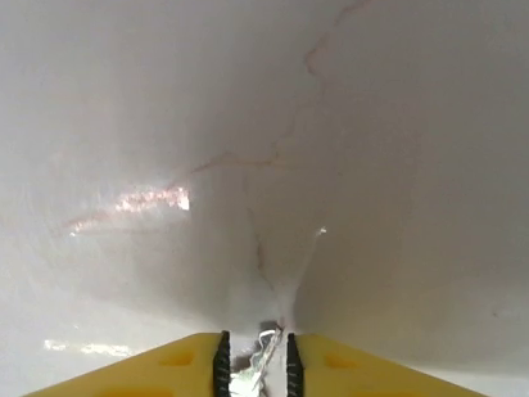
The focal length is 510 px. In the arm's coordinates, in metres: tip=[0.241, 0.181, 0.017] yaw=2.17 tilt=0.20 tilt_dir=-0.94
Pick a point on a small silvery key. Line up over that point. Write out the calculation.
Small silvery key: at (252, 392)
Spot straight below the gripper: (264, 334)
Error right in the image ~ -0.003 m
Error up in the image ~ -0.016 m
Image right, in the arm's axes = (cos(yaw), sin(yaw)) = (cos(2.17), sin(2.17)) = (-0.564, 0.826)
Image up, in the arm's axes = (-sin(yaw), cos(yaw)) = (-0.826, -0.564)
Move = error right * image right + error up * image up = -0.003 * (-0.564, 0.826) + (-0.016) * (-0.826, -0.564) = (0.015, 0.007) m
New position = tip + move = (0.241, 0.181) + (0.015, 0.007) = (0.256, 0.188) m
Length of the move = sqrt(0.015**2 + 0.007**2) = 0.017 m
Already lined up (within 0.02 m)? 0.017 < 0.02, so yes
